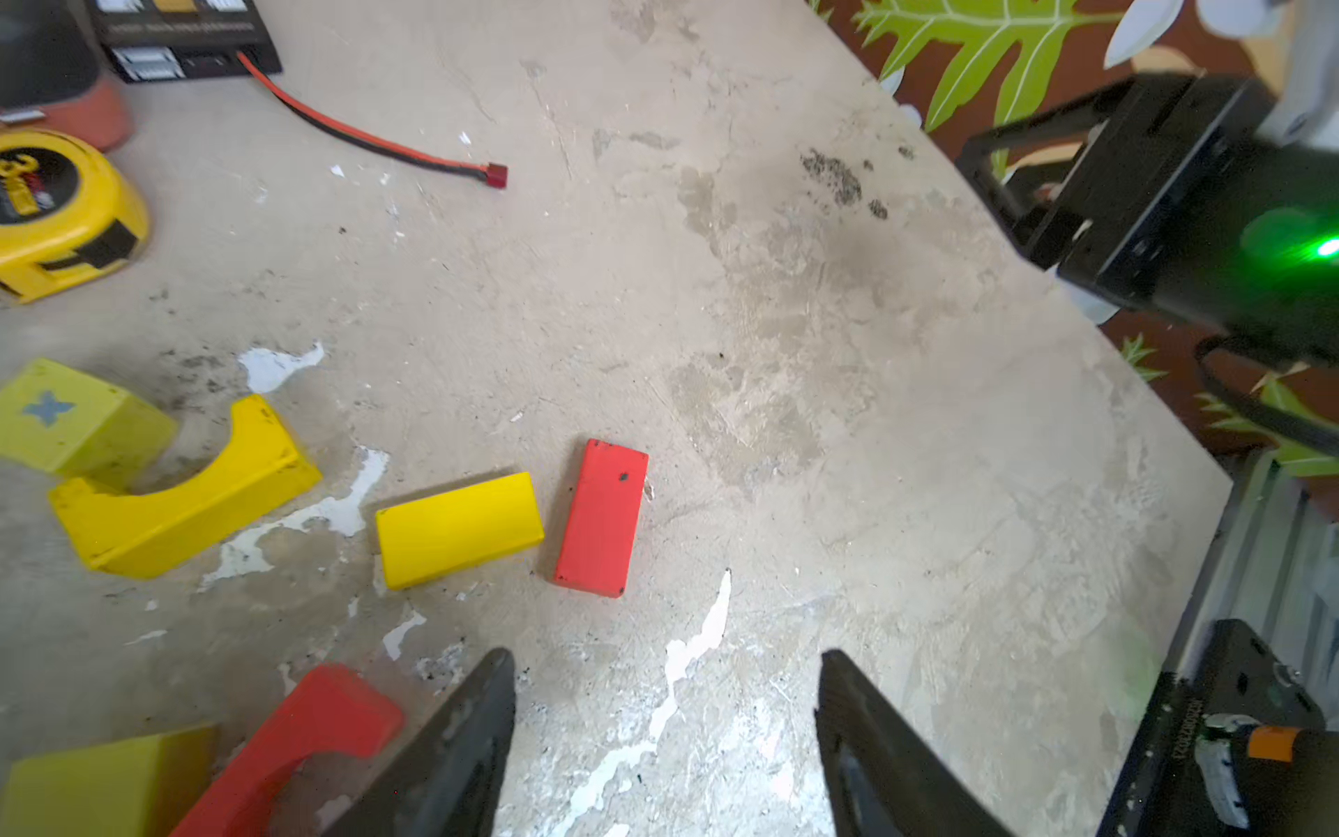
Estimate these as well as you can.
1. If a divider were set up midway between the red arch at (x=304, y=747) and the red brick at (x=602, y=518), which compartment would the red arch at (x=304, y=747) end up in, from the camera's view: right or left?
left
2. If pixels are streamed from the bottom row upward, does the red arch at (x=304, y=747) arrive before the yellow brick at (x=457, y=527)?
yes
3. Which image half, right or left, should the arm drop a lid in so it shares a side with the red arch at (x=304, y=747)?
left
